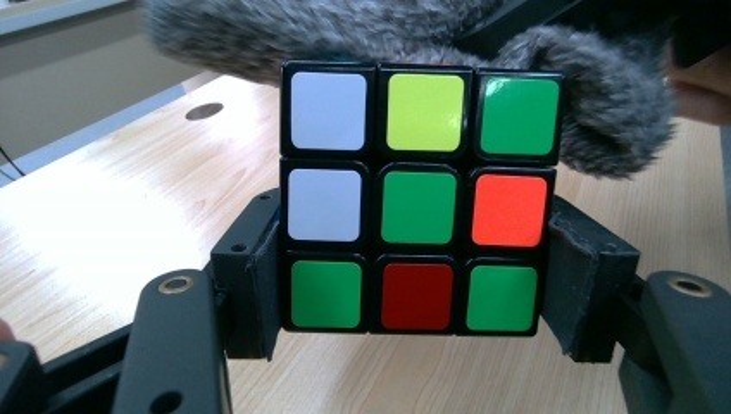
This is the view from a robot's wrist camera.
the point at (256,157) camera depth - 14.5 in
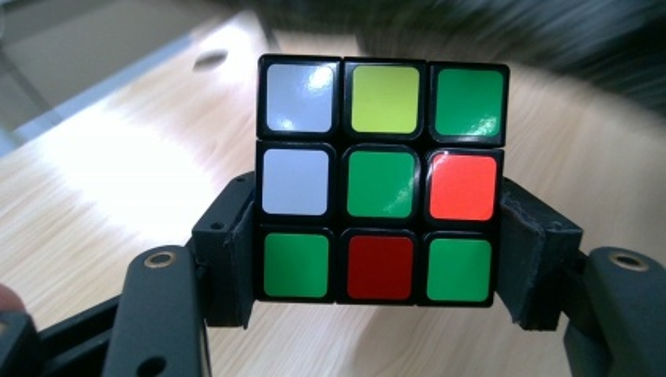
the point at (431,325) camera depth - 6.6 in
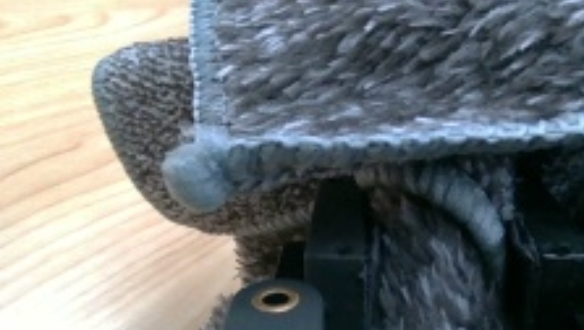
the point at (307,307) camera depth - 2.9 in
